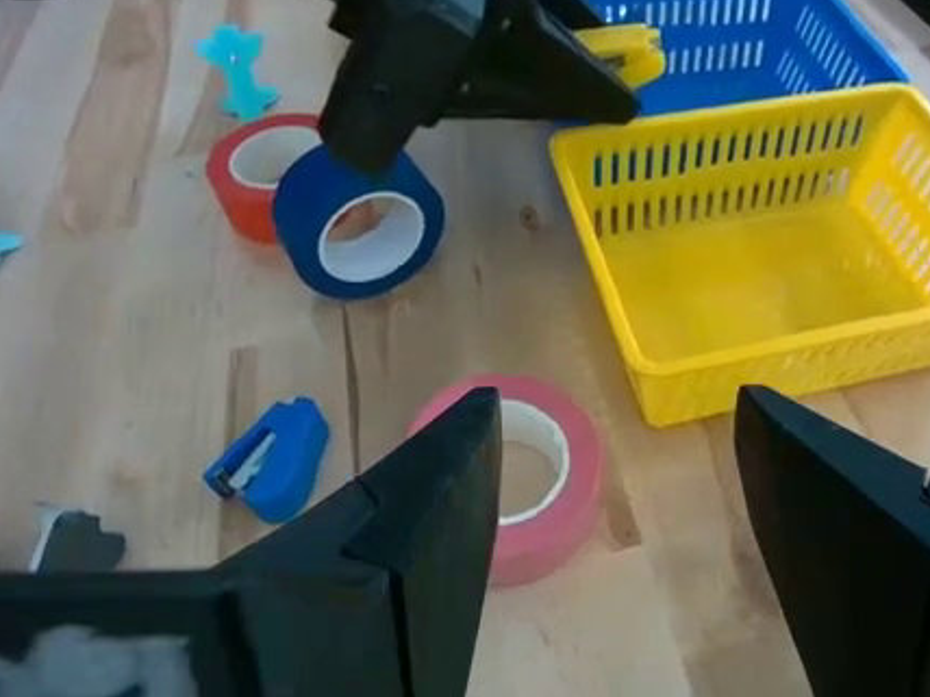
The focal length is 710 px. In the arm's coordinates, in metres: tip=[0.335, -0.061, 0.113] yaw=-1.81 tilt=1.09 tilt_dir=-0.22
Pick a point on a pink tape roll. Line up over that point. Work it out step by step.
Pink tape roll: pixel (544, 533)
Going straight down, the gripper lands at: (621, 663)
Gap right in the picture ≈ -0.021 m
Gap up in the picture ≈ 0.028 m
Picture right, in the arm's axes = (cos(yaw), sin(yaw)) = (cos(-1.81), sin(-1.81)) = (-0.237, -0.972)
Picture up, in the arm's axes = (-sin(yaw), cos(yaw)) = (0.972, -0.237)
Move = gap right × picture right + gap up × picture up = -0.021 × (-0.237, -0.972) + 0.028 × (0.972, -0.237) = (0.032, 0.014) m
New position = tip + move = (0.335, -0.061) + (0.032, 0.014) = (0.367, -0.047) m
Distance to move = √(0.032² + 0.014²) = 0.035 m
Lined up to begin with (within 0.02 m)? 0.035 ≥ 0.02, so no
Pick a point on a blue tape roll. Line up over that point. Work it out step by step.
Blue tape roll: pixel (346, 268)
Going straight down, the gripper lands at: (621, 663)
Gap right in the picture ≈ -0.102 m
Gap up in the picture ≈ 0.138 m
Picture right, in the arm's axes = (cos(yaw), sin(yaw)) = (cos(-1.81), sin(-1.81)) = (-0.237, -0.972)
Picture up, in the arm's axes = (-sin(yaw), cos(yaw)) = (0.972, -0.237)
Move = gap right × picture right + gap up × picture up = -0.102 × (-0.237, -0.972) + 0.138 × (0.972, -0.237) = (0.158, 0.066) m
New position = tip + move = (0.335, -0.061) + (0.158, 0.066) = (0.493, 0.005) m
Distance to move = √(0.158² + 0.066²) = 0.171 m
Lined up to begin with (within 0.02 m)? 0.171 ≥ 0.02, so no
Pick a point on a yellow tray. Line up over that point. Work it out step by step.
Yellow tray: pixel (815, 252)
Going straight down, the gripper lands at: (621, 663)
Gap right in the picture ≈ 0.091 m
Gap up in the picture ≈ 0.163 m
Picture right, in the arm's axes = (cos(yaw), sin(yaw)) = (cos(-1.81), sin(-1.81)) = (-0.237, -0.972)
Picture up, in the arm's axes = (-sin(yaw), cos(yaw)) = (0.972, -0.237)
Move = gap right × picture right + gap up × picture up = 0.091 × (-0.237, -0.972) + 0.163 × (0.972, -0.237) = (0.137, -0.127) m
New position = tip + move = (0.335, -0.061) + (0.137, -0.127) = (0.472, -0.188) m
Distance to move = √(0.137² + (-0.127)²) = 0.187 m
Lined up to begin with (within 0.02 m)? 0.187 ≥ 0.02, so no
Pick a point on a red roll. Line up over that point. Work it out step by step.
Red roll: pixel (259, 148)
Going straight down, the gripper lands at: (621, 663)
Gap right in the picture ≈ -0.155 m
Gap up in the picture ≈ 0.207 m
Picture right, in the arm's axes = (cos(yaw), sin(yaw)) = (cos(-1.81), sin(-1.81)) = (-0.237, -0.972)
Picture up, in the arm's axes = (-sin(yaw), cos(yaw)) = (0.972, -0.237)
Move = gap right × picture right + gap up × picture up = -0.155 × (-0.237, -0.972) + 0.207 × (0.972, -0.237) = (0.238, 0.102) m
New position = tip + move = (0.335, -0.061) + (0.238, 0.102) = (0.573, 0.041) m
Distance to move = √(0.238² + 0.102²) = 0.259 m
Lined up to begin with (within 0.02 m)? 0.259 ≥ 0.02, so no
